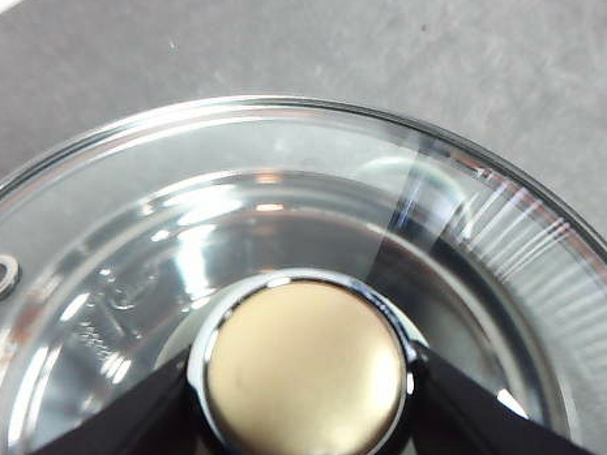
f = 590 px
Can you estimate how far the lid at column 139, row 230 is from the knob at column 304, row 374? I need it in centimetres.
12.1 cm
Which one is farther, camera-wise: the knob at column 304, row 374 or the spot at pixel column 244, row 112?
the spot at pixel column 244, row 112
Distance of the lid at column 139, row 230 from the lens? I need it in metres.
0.208 m
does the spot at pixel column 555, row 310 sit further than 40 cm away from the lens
nope
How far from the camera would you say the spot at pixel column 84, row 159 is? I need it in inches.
8.0 in
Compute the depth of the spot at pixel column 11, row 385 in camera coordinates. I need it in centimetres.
18.2 cm
